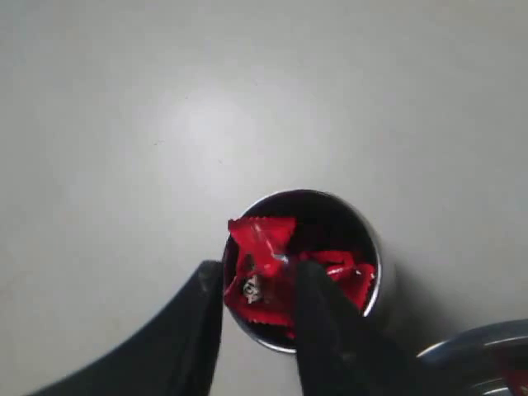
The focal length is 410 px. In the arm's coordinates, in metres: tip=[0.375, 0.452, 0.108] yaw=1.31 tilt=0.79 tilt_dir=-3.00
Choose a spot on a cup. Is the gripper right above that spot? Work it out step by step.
Cup: at (367, 239)
Going straight down, the gripper lands at: (282, 296)
Error right in the picture ≈ 0.027 m
Error up in the picture ≈ 0.024 m
Picture right, in the arm's axes = (cos(yaw), sin(yaw)) = (cos(1.31), sin(1.31)) = (0.258, 0.966)
Picture up, in the arm's axes = (-sin(yaw), cos(yaw)) = (-0.966, 0.258)
Move = error right × picture right + error up × picture up = 0.027 × (0.258, 0.966) + 0.024 × (-0.966, 0.258) = (-0.016, 0.032) m
New position = tip + move = (0.375, 0.452) + (-0.016, 0.032) = (0.359, 0.484) m
Length of the move = √((-0.016)² + 0.032²) = 0.036 m
Lined up (within 0.02 m)? 0.036 ≥ 0.02, so no
